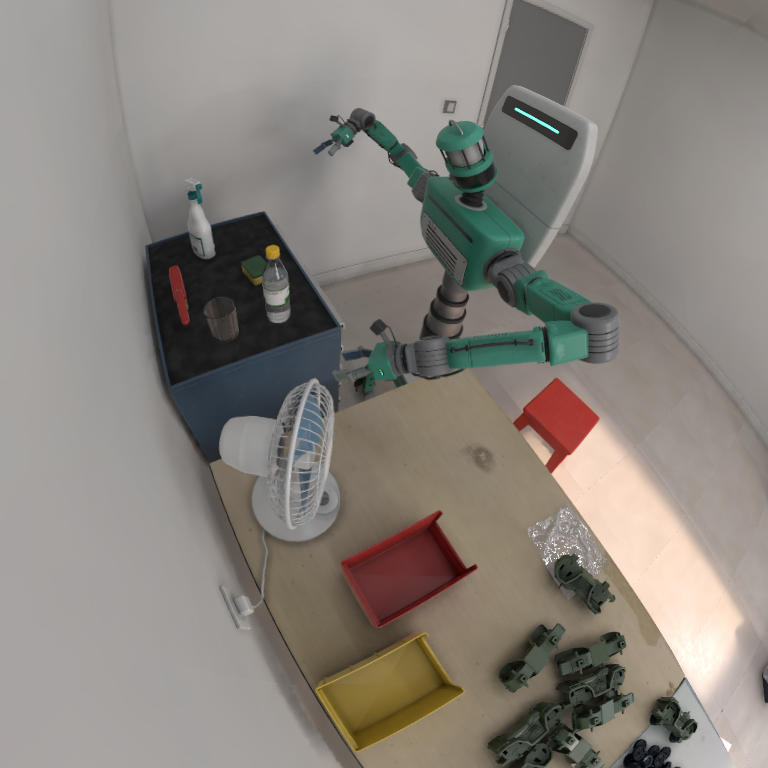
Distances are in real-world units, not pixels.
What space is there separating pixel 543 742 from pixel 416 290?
2.512 metres

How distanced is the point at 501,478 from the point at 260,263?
911 millimetres

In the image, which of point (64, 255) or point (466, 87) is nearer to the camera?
point (64, 255)

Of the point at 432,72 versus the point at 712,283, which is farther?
the point at 712,283

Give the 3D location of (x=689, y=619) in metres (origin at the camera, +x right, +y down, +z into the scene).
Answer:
(1.687, 1.301, 1.397)

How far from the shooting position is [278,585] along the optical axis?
0.752 metres

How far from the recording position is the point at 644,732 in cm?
54.7

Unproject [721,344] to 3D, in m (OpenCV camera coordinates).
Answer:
(2.861, -0.335, 2.418)

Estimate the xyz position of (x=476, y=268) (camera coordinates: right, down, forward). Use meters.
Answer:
(0.264, -0.330, 1.059)

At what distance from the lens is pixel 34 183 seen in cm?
25.8

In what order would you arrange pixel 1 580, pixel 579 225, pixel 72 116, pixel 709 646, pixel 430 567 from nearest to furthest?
pixel 1 580 < pixel 72 116 < pixel 430 567 < pixel 709 646 < pixel 579 225

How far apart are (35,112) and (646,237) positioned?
12.609 ft

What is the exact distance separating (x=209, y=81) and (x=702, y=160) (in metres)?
3.365

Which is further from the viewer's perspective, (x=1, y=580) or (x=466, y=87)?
(x=466, y=87)

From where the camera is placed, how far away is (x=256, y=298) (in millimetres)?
1031

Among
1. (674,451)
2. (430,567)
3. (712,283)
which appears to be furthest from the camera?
(712,283)

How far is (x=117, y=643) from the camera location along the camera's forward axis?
184mm

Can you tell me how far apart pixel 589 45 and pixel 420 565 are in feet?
10.847

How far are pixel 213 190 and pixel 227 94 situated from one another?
1.626ft

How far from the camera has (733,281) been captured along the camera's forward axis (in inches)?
84.41

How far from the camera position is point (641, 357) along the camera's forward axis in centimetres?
254.1

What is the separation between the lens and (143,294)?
97.0cm

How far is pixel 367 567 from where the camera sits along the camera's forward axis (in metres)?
0.799
